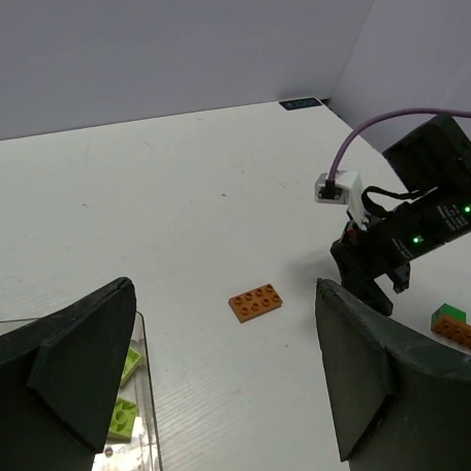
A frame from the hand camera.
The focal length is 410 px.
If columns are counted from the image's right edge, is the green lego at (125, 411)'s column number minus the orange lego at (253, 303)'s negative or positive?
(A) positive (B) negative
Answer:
A
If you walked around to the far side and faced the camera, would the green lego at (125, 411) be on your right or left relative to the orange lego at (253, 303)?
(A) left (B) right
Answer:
B
